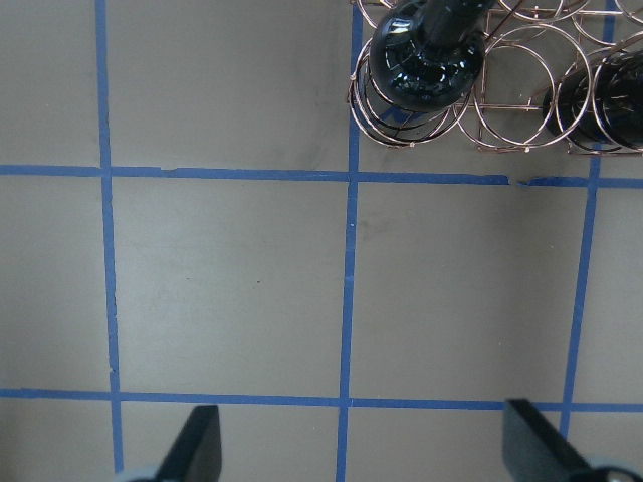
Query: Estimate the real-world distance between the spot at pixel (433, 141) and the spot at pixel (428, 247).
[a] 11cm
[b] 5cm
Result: [a] 11cm
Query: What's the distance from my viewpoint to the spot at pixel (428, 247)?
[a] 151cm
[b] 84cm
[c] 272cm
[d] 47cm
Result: [d] 47cm
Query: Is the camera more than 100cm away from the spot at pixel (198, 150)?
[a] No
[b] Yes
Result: [a] No
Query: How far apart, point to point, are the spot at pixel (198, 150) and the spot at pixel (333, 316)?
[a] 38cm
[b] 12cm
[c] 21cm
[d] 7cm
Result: [c] 21cm
